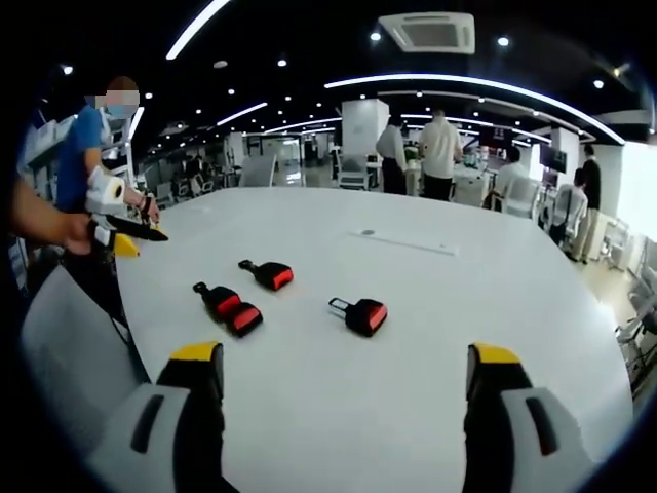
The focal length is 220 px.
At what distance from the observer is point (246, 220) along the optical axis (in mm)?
779

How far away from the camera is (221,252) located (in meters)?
0.533

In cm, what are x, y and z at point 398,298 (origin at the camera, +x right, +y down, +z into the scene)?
(10.5, 8.1, 35.0)

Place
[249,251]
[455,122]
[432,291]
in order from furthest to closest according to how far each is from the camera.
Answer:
[455,122]
[249,251]
[432,291]

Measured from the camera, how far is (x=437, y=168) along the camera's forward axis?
235.7 cm

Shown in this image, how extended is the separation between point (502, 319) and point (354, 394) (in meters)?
0.271

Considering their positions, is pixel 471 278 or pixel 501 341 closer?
pixel 501 341

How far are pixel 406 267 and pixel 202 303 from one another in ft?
1.351

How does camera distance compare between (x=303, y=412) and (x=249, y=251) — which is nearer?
(x=303, y=412)

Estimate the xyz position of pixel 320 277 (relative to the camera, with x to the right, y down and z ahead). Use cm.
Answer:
(-3.1, 5.3, 41.7)

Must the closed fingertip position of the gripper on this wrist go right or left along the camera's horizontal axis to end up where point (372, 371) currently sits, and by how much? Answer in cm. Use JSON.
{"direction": "right", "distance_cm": 3.8}

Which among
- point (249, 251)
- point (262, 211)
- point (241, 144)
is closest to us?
point (249, 251)

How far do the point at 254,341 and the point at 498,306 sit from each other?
0.410m

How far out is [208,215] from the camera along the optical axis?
2.957 feet

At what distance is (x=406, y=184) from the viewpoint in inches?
108.72

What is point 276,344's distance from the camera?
267 millimetres

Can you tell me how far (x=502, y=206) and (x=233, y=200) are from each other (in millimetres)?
2650

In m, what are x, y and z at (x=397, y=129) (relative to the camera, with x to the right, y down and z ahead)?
(0.777, -1.538, 2.372)

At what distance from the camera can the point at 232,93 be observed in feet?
12.056

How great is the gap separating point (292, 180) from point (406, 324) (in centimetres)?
581.6

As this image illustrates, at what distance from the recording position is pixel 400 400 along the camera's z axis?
18.7 centimetres

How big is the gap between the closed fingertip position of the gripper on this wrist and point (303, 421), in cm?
12.7

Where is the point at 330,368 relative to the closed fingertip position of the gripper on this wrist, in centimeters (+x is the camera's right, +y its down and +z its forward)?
(-1.2, 8.0, 10.9)

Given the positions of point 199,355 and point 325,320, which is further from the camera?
point 325,320

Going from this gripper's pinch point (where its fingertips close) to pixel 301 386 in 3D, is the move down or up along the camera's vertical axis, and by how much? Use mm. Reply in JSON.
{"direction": "down", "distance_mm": 93}

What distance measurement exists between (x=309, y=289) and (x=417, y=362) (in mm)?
224

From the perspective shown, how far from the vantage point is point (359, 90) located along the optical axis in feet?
13.760
